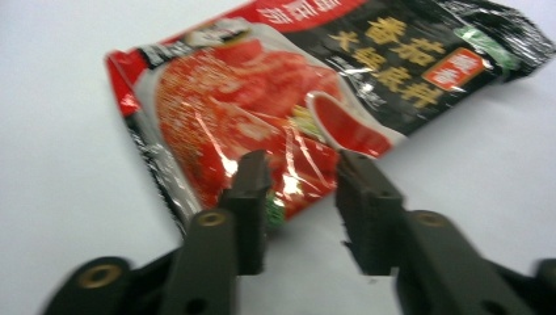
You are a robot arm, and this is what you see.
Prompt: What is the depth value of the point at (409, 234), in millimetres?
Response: 65 millimetres

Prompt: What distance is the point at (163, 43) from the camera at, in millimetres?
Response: 182 millimetres

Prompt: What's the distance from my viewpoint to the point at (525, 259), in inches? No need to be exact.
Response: 6 inches

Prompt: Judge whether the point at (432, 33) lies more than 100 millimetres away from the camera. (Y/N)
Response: Y

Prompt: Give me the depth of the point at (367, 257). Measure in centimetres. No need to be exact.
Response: 8 centimetres

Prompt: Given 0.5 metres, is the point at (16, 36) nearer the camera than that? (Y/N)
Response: Y

